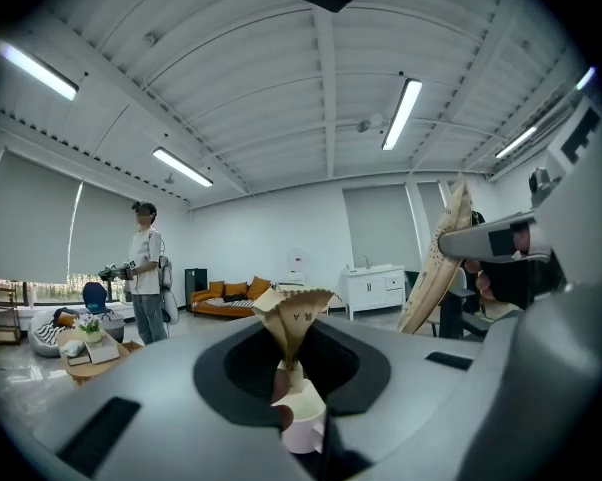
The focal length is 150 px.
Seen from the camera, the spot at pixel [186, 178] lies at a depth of 2.49 m.
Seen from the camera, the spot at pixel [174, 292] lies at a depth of 2.86 m.
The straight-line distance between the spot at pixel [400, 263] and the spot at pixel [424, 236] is 0.80 m.
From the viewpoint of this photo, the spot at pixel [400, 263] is 2.81 m away.
